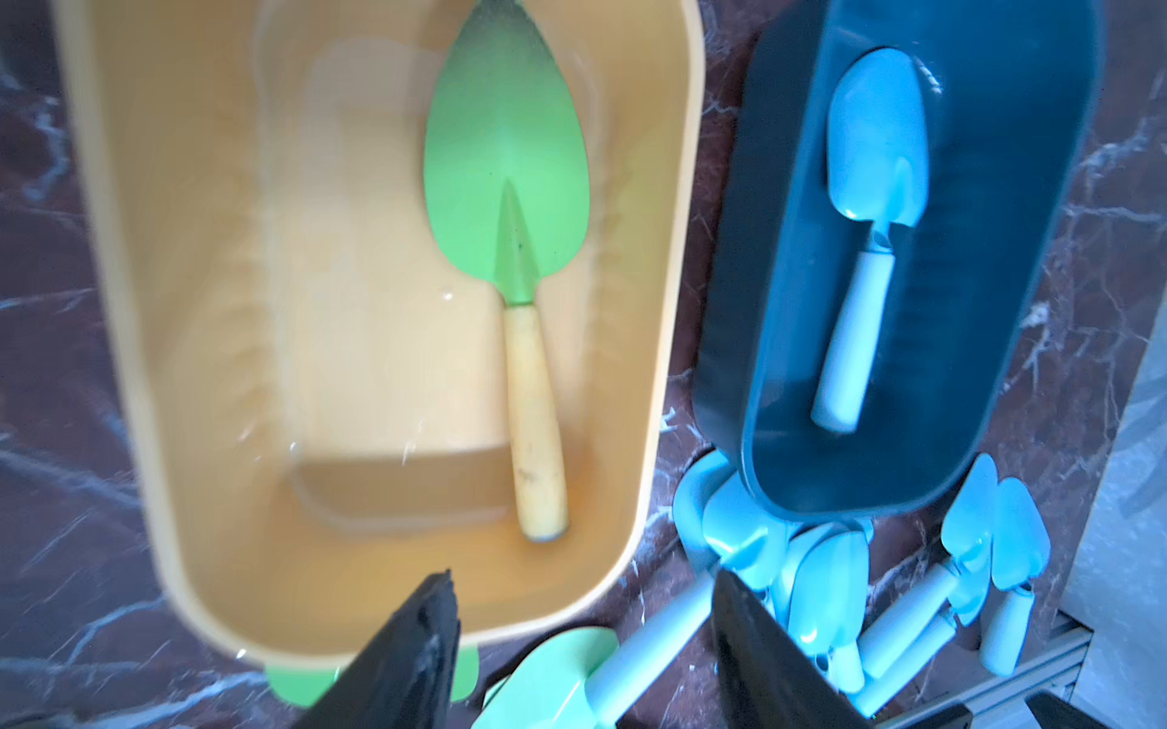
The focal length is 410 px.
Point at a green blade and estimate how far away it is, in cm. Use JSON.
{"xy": [508, 195], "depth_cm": 17.8}
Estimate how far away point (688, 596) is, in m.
0.252
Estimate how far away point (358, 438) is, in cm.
19.1
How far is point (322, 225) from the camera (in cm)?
16.7
